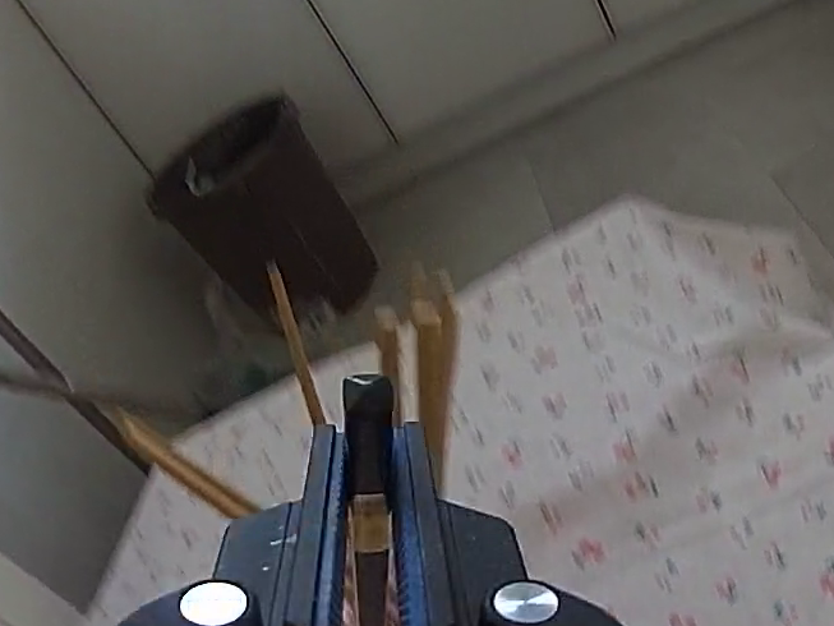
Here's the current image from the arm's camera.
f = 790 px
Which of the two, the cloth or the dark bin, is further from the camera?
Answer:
dark bin
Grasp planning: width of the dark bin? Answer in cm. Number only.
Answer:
21.6
